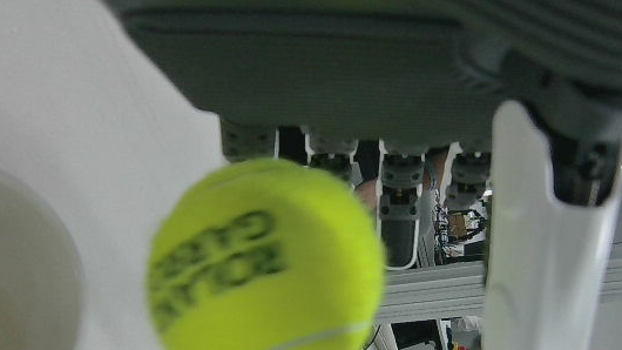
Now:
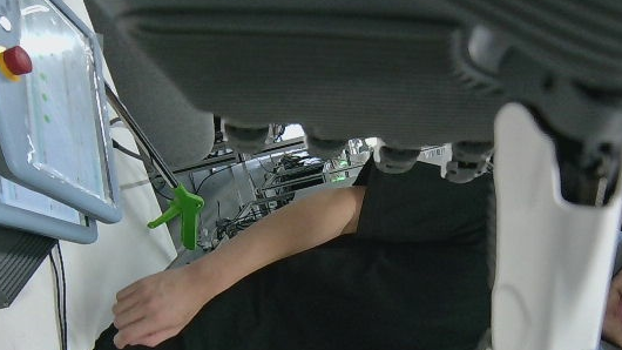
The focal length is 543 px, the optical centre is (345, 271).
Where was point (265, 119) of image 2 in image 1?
on the gripper
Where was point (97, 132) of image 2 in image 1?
out of view
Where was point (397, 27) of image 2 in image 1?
on the gripper
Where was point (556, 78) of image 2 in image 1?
on the gripper
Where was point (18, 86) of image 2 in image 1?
out of view
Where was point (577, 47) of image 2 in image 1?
on the gripper
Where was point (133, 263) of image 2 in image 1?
out of view
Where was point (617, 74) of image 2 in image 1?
on the gripper
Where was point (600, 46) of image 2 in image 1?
on the gripper
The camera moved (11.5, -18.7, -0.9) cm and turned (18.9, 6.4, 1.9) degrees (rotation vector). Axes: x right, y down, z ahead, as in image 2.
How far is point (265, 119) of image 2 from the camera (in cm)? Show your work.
Match in image 1: it moves with the camera, so can't triangulate
Estimated depth ≈ 10.5 cm
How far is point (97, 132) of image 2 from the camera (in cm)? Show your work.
Match in image 1: out of view, so can't triangulate
Estimated depth ≈ 74.9 cm
